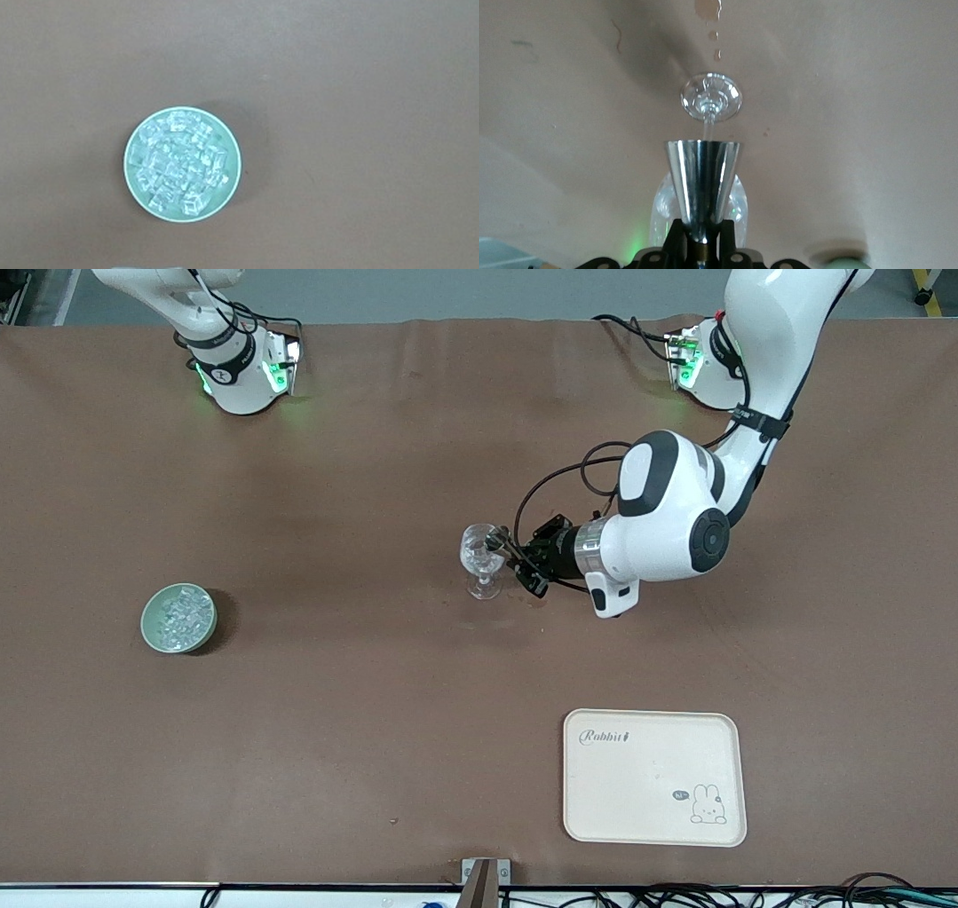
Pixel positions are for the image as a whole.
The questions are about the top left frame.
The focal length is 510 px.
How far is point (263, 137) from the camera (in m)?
0.628
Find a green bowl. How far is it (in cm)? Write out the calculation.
Position in the image: (183, 164)
Edges: (123, 164), (240, 164)
Size in the image = 240 - 123 = 117 px
True size ≈ 13.5 cm
Depth = focal length · true size / size in the image = 510 · 13.5 / 117 = 58.8 cm
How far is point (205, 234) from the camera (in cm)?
64.1
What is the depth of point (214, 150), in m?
0.598
